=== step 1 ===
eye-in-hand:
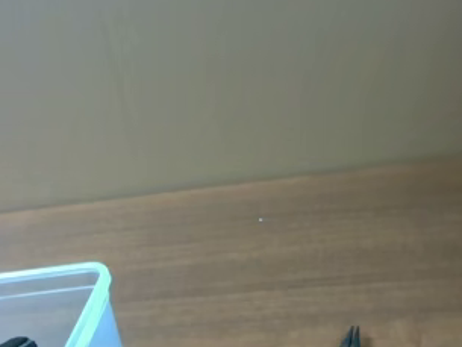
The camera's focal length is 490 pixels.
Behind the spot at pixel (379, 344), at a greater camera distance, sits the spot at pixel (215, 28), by 23 centimeters.
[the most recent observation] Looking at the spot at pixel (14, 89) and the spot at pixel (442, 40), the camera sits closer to the spot at pixel (442, 40).
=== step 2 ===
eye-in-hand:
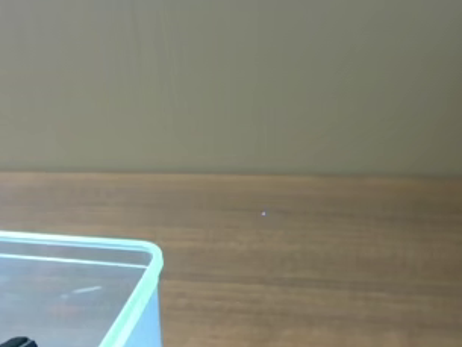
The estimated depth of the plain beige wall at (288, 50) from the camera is 58 centimeters.
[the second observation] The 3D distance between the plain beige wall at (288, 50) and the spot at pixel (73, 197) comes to 31 centimeters.
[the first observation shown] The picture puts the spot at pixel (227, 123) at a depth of 62 centimeters.
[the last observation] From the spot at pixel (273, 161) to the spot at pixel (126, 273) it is 35 centimeters.
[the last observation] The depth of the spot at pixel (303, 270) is 44 centimeters.
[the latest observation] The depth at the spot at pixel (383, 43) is 55 centimeters.
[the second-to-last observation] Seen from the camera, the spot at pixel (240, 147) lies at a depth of 63 centimeters.
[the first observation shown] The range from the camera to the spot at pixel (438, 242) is 44 centimeters.
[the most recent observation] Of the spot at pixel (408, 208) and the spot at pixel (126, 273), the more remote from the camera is the spot at pixel (408, 208).
